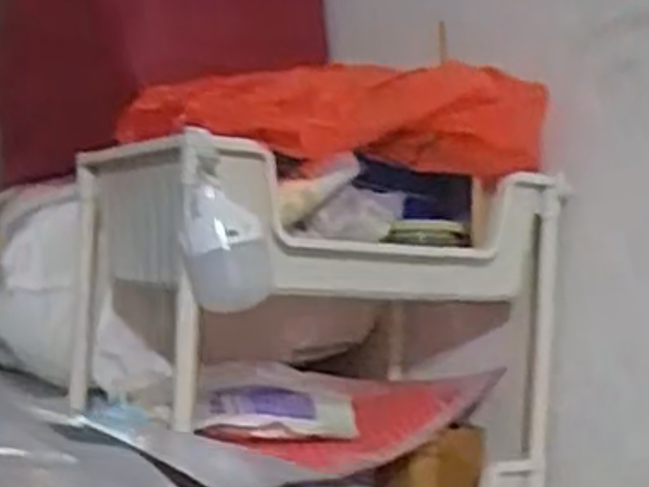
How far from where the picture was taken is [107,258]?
1.08m

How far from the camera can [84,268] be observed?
1.13 metres

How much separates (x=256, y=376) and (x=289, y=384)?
0.105ft

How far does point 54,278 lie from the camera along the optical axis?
1.15 m

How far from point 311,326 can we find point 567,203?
1.074 feet

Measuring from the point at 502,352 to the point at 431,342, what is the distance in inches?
3.65

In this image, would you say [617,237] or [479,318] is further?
[479,318]

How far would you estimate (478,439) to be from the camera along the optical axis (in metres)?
1.06

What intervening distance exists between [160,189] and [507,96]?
32.2 centimetres

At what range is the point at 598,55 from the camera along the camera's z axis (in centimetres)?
100.6

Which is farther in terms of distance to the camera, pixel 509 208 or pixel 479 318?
pixel 479 318

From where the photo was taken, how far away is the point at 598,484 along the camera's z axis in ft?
3.31

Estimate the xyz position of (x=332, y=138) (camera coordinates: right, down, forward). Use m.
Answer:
(0.006, -0.084, 0.871)

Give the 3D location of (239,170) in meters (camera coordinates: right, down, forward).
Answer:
(-0.068, -0.059, 0.886)

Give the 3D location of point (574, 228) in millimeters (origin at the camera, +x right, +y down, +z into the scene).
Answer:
(240, -14, 1030)

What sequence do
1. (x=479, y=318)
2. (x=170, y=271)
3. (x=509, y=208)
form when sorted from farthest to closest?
1. (x=479, y=318)
2. (x=509, y=208)
3. (x=170, y=271)

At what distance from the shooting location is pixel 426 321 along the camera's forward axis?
115.5 centimetres

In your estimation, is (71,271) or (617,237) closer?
(617,237)

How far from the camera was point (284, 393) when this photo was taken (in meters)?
1.01

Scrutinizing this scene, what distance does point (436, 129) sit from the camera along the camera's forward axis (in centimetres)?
93.6

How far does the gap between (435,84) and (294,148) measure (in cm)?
15.4

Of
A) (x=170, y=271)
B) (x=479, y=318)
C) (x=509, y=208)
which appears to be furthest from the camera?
(x=479, y=318)

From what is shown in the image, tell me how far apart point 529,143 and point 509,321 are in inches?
7.69
